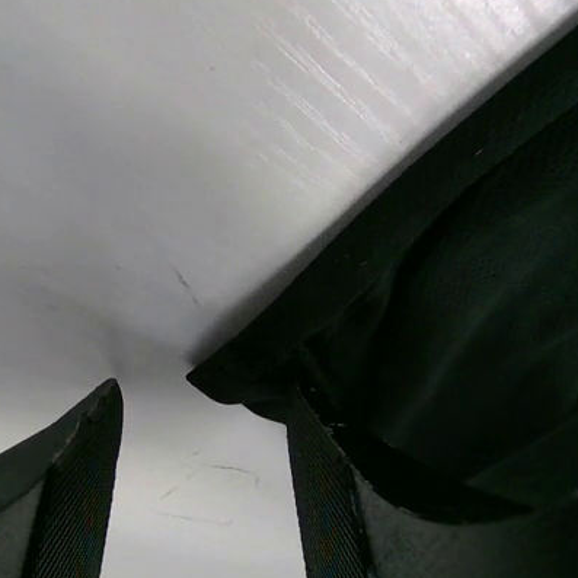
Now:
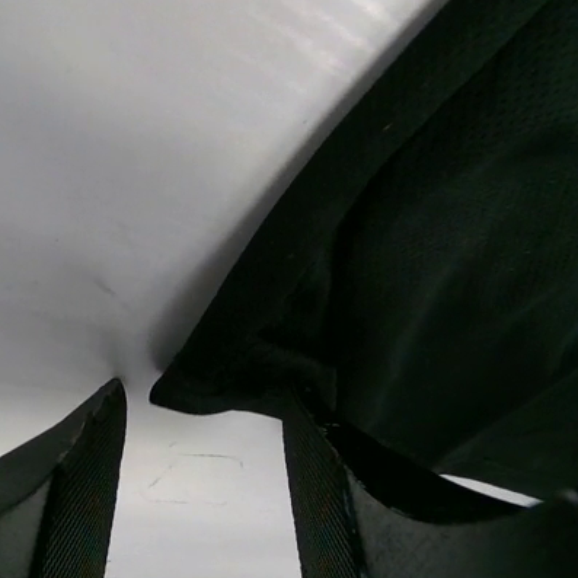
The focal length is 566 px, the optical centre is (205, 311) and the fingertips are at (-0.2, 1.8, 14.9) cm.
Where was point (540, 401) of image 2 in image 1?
[549, 439]
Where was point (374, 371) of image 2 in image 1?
[409, 391]
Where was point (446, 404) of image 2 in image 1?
[463, 433]
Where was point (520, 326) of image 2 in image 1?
[545, 360]
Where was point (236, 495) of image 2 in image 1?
[243, 515]
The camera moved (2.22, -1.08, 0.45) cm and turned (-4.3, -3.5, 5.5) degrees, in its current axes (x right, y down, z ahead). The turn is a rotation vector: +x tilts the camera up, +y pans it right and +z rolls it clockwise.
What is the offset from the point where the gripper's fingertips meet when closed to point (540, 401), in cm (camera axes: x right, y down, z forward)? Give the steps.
Same point in image 1: (549, 439)
Lens distortion: small
With the camera's turn undone = (549, 439) rotated by (4.3, 3.5, -5.5) degrees = (603, 363)
Shift in x = 603 - 540 = 63 px
Pixels from centre = 603 - 205 = 398 px
Depth = (focal length × move right - pixels from centre × move ahead) / shift = (566 × 2.22 - 398 × 0.45) / 63 = (1256.52 - 179.1) / 63 = 1077.42 / 63 = 17.1 cm
Right of the camera ≈ 10.3 cm
Down from the camera ≈ 2.8 cm
From the fingertips = (right, down, depth) - fingertips = (10.3, 2.8, 17.1) - (-0.2, 1.8, 14.9) = (10.5, 1.0, 2.2) cm
Would the fingertips close on that exact spot? no
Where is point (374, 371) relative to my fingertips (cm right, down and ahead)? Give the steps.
Same point in image 1: (409, 391)
Lens distortion: small
With the camera's turn undone = (409, 391) rotated by (4.3, 3.5, -5.5) degrees = (452, 328)
Shift in x = 452 - 374 = 78 px
Pixels from centre = 452 - 205 = 247 px
Depth = (focal length × move right - pixels from centre × move ahead) / shift = (566 × 2.22 - 247 × 0.45) / 78 = (1256.52 - 111.15) / 78 = 1145.37 / 78 = 14.7 cm
Right of the camera = (x - centre x) × depth / focal length = (374 - 205) × 14.7 / 566 = 4.4 cm
Down from the camera = (y - centre y) × depth / focal length = (371 - 311) × 14.7 / 566 = 1.6 cm
From the fingertips = (right, down, depth) - fingertips = (4.4, 1.6, 14.7) - (-0.2, 1.8, 14.9) = (4.6, -0.2, -0.2) cm
Would the fingertips close on that exact spot? maybe
